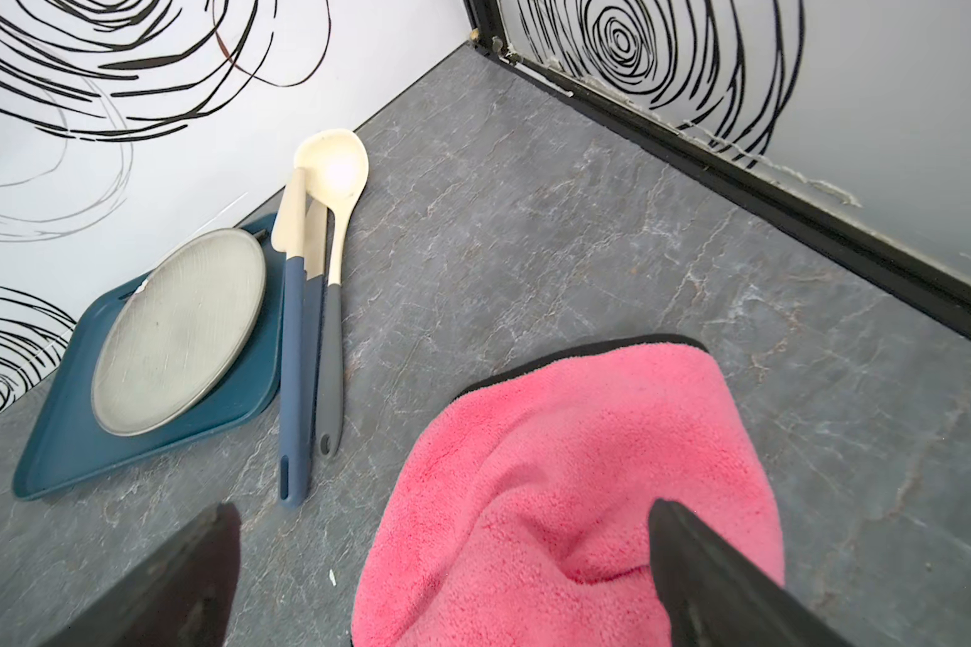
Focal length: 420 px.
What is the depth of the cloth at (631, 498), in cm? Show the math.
Real size ~ 17.8 cm
Endpoints: (390, 498), (774, 498)
Apparent size = 774 - 390 = 384 px
Distance from the camera = focal length * real size / apparent size = 420 * 17.8 / 384 = 19.5 cm
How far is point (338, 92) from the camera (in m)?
0.506
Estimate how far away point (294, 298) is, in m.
0.345
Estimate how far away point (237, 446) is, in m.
0.336
